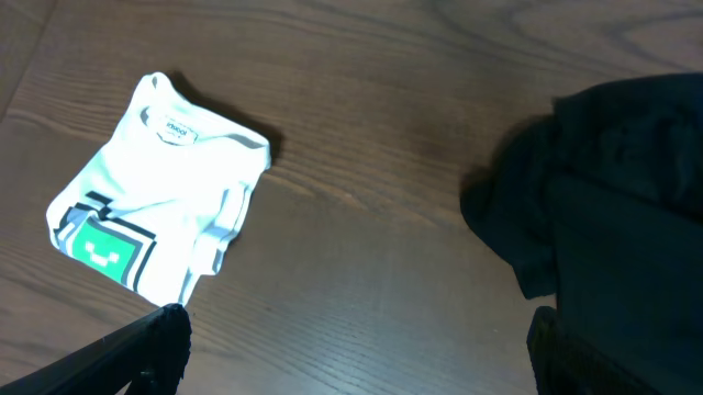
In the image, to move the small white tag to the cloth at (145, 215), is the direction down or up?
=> down
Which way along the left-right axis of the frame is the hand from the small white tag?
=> right
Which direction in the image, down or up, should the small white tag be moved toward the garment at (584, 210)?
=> down
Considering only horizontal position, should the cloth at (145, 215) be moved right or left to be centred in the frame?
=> right
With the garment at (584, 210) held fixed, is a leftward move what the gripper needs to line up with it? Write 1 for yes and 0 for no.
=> 0
